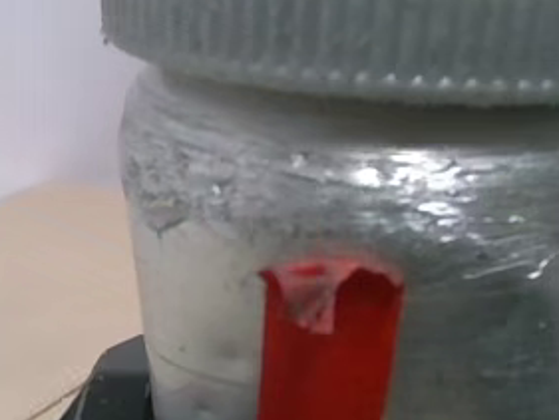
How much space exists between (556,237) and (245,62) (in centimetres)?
2.6

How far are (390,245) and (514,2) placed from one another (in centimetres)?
1.8

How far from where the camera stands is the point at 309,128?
5.7 cm

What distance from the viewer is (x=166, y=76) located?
6.3 centimetres

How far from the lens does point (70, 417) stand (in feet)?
0.24

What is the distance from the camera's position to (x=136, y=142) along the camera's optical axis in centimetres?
6.4

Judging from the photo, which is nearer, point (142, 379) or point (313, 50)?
point (313, 50)

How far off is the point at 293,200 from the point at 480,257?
14 mm

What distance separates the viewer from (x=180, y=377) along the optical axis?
0.07m

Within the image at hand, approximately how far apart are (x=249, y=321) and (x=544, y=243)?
0.02 meters

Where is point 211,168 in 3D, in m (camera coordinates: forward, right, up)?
(0.059, -0.005, 0.003)

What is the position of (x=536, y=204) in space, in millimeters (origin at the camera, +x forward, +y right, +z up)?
(58, 19, 0)

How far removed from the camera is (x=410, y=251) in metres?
0.06

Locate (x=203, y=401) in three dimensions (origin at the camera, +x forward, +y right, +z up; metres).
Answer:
(0.063, -0.006, -0.016)

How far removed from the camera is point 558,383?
62mm

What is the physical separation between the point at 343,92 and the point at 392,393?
22 mm

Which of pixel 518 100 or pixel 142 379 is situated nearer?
pixel 518 100

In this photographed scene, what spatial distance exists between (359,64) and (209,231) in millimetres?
16

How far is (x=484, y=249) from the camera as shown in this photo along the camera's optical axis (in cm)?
5.7

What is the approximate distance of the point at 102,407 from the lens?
7.3cm
